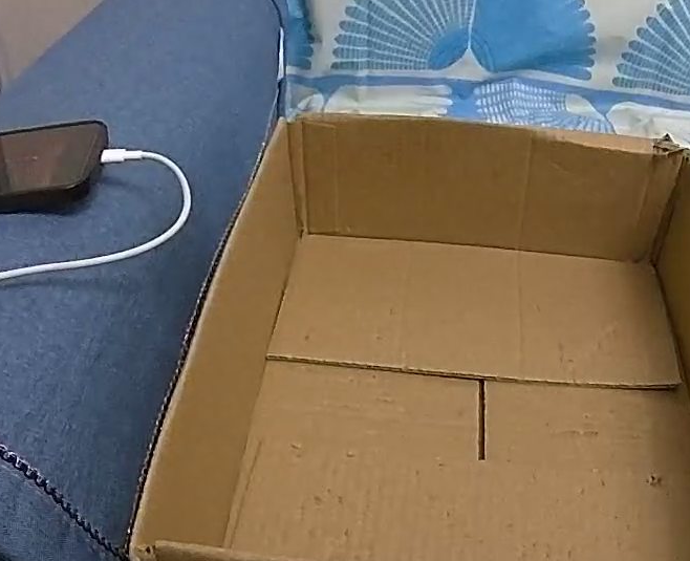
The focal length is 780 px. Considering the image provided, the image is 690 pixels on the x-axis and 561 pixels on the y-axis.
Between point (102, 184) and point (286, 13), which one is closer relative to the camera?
point (102, 184)

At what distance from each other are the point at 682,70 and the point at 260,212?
54.2 cm

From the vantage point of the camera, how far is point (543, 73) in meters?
0.797

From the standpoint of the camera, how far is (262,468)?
0.422 meters

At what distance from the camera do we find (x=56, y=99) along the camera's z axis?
20.26 inches

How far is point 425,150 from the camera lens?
0.531m

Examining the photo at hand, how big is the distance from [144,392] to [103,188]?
0.396 feet

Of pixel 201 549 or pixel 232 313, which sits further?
pixel 232 313

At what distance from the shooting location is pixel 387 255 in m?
0.563

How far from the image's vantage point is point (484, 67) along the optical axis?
803 millimetres

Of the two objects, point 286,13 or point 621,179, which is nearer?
point 621,179

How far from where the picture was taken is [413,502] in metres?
0.405

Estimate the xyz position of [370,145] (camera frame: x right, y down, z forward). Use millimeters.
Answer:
(17, -94, 534)

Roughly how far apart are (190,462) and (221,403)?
0.055m

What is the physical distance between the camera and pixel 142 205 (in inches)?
17.07

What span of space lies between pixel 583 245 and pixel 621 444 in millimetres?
175

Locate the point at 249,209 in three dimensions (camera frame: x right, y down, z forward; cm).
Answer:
(-5.5, -4.2, 44.6)

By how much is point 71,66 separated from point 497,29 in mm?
434

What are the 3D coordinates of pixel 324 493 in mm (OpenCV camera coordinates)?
(-11, 114, 410)

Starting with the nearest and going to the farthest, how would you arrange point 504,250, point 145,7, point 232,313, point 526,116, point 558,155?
point 232,313
point 558,155
point 504,250
point 145,7
point 526,116

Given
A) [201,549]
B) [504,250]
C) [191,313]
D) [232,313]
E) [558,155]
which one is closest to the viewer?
[201,549]

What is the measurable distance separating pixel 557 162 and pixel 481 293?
105 millimetres

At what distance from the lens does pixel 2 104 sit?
517mm
